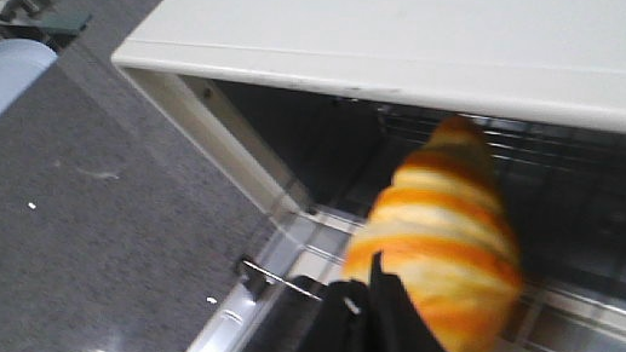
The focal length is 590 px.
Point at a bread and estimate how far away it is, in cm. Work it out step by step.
Pixel: (440, 230)
Edges: (391, 186), (521, 287)
Size in the image = √((521 - 391)² + (287 - 186)²) = 165 px
True size ≈ 7.2 cm
Distance from the camera = focal length × true size / size in the image = 590 × 7.2 / 165 = 25.7 cm
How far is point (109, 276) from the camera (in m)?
0.53
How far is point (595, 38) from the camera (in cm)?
15.5
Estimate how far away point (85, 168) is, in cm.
66.6
